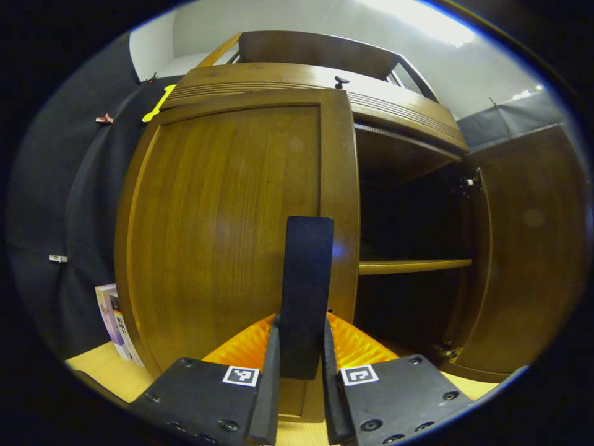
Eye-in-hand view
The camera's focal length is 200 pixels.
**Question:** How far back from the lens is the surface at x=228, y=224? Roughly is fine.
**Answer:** 0.16 metres

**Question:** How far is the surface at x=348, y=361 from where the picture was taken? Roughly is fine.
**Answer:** 0.07 metres

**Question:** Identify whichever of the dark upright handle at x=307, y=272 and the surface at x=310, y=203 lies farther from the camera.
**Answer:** the surface at x=310, y=203

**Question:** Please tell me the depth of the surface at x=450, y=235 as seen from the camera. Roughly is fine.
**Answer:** 0.31 metres

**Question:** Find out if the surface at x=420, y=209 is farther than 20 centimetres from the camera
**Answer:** yes

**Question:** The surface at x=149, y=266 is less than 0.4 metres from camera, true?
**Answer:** yes

